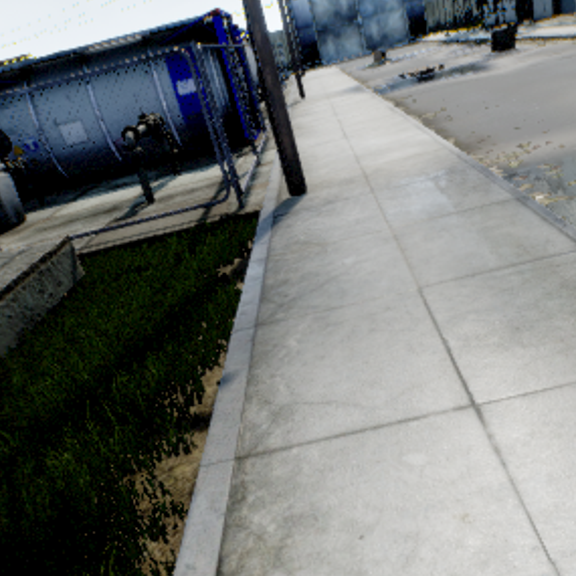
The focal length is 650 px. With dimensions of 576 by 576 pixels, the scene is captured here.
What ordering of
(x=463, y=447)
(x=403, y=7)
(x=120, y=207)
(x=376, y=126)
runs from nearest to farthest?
(x=463, y=447)
(x=120, y=207)
(x=376, y=126)
(x=403, y=7)

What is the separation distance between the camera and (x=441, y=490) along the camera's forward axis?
109 inches

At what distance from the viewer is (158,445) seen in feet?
13.1

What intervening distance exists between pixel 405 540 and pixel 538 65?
19.7m

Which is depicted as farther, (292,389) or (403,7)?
(403,7)

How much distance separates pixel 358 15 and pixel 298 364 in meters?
61.8

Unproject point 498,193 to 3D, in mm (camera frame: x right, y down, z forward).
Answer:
(2307, -1006, 7066)

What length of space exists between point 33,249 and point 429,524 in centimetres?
656

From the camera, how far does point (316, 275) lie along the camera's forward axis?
19.7 feet

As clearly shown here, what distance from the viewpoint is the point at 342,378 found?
157 inches

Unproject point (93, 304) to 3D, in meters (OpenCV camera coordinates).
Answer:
(-2.04, 0.21, 7.14)

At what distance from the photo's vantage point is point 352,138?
44.5 feet

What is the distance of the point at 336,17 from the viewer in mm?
60935

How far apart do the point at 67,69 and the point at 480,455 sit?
16.5 meters

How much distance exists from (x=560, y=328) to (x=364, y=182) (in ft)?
18.7

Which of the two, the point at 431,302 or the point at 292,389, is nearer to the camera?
the point at 292,389

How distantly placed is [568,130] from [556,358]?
25.3 feet

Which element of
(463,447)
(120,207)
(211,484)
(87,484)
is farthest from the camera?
(120,207)

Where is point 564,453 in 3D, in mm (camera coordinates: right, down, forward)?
(1256, 751, 2758)

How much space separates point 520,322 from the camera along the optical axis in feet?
13.4

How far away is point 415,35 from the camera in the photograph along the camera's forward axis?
61.1m

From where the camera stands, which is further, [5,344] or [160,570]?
[5,344]

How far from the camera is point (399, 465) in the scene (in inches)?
118
